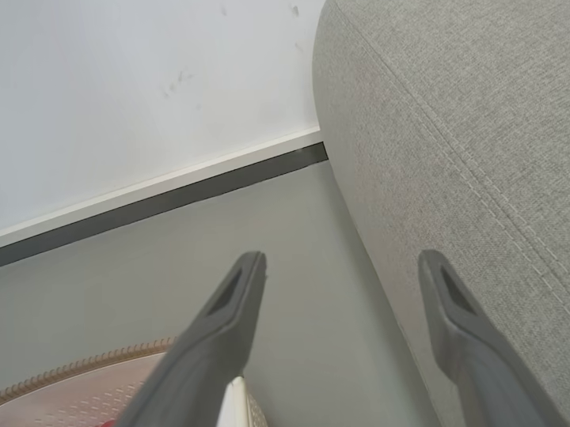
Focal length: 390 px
Comparing how far the dark baseboard at pixel column 90, row 224 and the basket at pixel column 86, row 396 are from the camera, the nearer is the basket.
A straight line from the spot at pixel column 148, row 233 to the dark baseboard at pixel column 90, row 224 would be 97 mm long.
In the comparison between the spot at pixel column 85, row 266 and the spot at pixel column 338, row 121, the closer to the camera is the spot at pixel column 338, row 121.
From the viewpoint of this photo, the spot at pixel column 148, row 233 is 706 mm away.
Of the spot at pixel column 96, row 326 and the spot at pixel column 303, row 335, the camera is farther from the spot at pixel column 96, row 326.
Along the camera's viewing axis, the spot at pixel column 91, row 341 is 590 mm out.
From the viewpoint of this photo, the spot at pixel column 132, row 20 is 523 mm away.
The spot at pixel column 91, row 341 lies at a distance from the basket at pixel column 86, row 396 of about 202 mm.
